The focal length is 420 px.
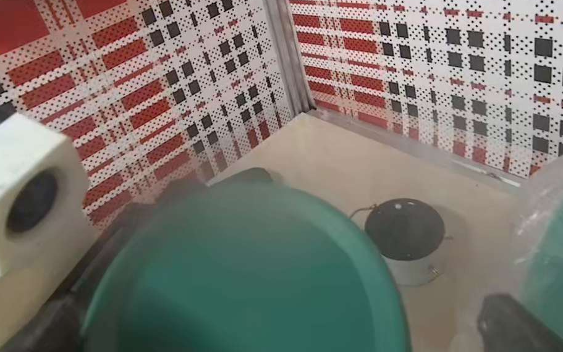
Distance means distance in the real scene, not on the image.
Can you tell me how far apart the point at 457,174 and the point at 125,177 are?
521 millimetres

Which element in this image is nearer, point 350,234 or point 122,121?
point 350,234

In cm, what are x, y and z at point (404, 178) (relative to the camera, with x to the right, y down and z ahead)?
(18.1, -0.1, 62.4)

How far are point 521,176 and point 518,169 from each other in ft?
0.038

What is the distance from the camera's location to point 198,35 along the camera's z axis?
2.256 ft

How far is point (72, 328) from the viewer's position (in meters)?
0.102

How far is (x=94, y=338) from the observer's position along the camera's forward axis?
104 millimetres

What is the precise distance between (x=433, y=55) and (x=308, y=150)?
252mm

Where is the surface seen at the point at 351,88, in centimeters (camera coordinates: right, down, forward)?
(12.9, -15.5, 75.5)

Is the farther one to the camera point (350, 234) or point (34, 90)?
point (34, 90)

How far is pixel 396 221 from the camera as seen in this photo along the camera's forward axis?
1.651 ft

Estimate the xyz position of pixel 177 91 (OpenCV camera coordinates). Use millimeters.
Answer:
(-180, -139, 702)

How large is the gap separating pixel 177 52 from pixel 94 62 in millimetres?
135

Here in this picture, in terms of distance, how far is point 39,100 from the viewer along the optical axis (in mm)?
572

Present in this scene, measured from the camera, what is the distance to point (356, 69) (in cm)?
71.9

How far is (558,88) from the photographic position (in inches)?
19.35

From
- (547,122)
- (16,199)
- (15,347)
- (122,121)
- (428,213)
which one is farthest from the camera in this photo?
(122,121)

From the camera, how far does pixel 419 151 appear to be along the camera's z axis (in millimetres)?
684

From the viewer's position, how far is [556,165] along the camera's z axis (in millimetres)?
223

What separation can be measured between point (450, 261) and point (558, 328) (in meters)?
0.320

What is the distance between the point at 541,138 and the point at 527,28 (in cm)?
14.6

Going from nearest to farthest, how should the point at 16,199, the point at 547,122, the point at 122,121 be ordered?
the point at 16,199 < the point at 547,122 < the point at 122,121

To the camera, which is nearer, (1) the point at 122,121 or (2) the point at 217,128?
(1) the point at 122,121
